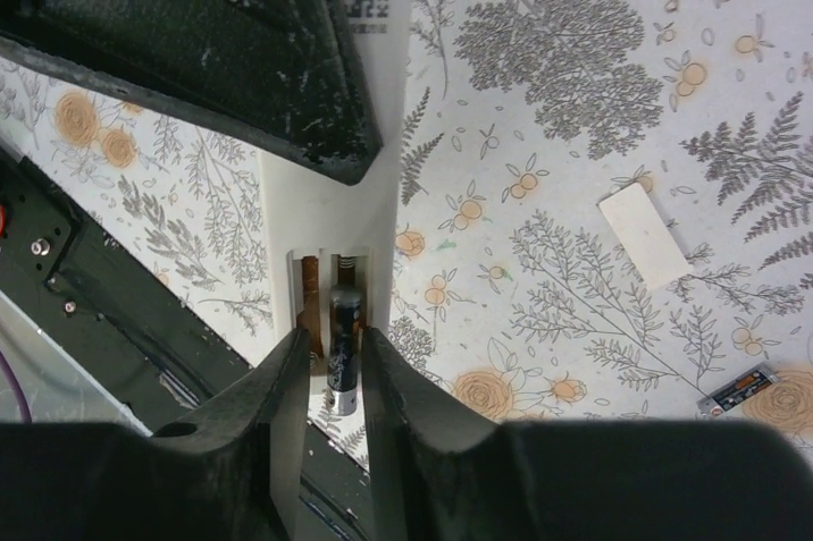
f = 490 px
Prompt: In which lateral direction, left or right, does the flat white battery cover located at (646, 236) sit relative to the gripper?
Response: right

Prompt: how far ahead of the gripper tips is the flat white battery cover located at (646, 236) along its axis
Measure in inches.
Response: 4.5 in

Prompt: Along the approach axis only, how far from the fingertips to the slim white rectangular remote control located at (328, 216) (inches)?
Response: 0.4 in

